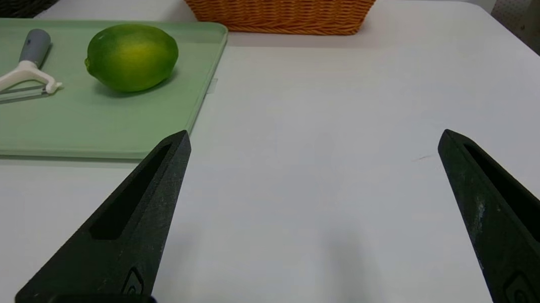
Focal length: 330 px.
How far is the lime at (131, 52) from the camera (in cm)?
30.6
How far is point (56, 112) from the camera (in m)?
0.308
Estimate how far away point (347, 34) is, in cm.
44.9
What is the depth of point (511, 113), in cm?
32.1
